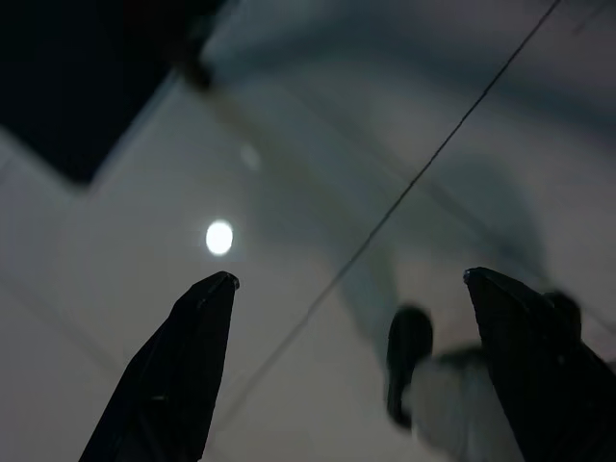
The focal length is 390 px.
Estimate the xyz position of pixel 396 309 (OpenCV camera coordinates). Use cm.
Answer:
(14.2, 14.1, 67.3)

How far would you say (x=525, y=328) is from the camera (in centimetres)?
8.4

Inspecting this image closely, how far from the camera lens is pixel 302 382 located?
0.676 m

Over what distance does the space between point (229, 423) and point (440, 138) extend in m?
0.624

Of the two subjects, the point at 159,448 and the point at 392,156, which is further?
the point at 392,156

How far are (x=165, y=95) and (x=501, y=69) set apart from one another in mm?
642

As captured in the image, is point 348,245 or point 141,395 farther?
point 348,245

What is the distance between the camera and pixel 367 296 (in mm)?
674

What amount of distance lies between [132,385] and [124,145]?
733 millimetres

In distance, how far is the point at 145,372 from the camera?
2.86 inches

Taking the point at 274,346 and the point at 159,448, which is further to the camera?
the point at 274,346

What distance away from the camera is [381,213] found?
2.231ft

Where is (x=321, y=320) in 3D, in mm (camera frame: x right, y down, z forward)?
(16, 160, 674)

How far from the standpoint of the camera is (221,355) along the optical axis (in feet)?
0.331

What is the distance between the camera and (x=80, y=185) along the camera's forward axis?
0.713m

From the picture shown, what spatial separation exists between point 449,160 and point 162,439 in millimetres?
699

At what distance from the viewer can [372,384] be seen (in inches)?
26.43

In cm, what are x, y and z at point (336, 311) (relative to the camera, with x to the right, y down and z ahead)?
(4.1, 14.5, 67.4)

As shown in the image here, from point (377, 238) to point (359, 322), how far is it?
148 millimetres

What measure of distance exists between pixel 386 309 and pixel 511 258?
232mm

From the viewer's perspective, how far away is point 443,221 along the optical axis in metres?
0.678
